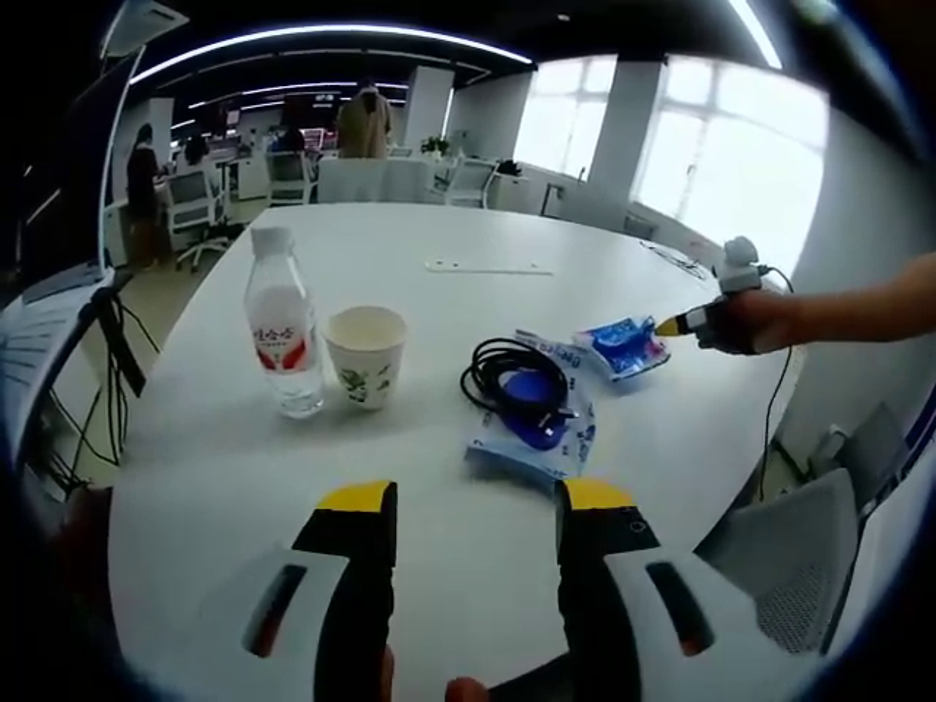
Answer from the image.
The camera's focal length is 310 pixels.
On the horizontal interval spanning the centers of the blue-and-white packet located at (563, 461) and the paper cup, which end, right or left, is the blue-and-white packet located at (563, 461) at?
Right
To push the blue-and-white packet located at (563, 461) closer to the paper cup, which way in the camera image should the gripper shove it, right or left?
Left
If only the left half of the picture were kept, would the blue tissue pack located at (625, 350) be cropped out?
Yes
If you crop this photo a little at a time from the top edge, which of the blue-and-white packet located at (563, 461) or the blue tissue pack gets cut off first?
The blue tissue pack
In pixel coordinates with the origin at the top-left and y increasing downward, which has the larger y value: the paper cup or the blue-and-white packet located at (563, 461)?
The blue-and-white packet
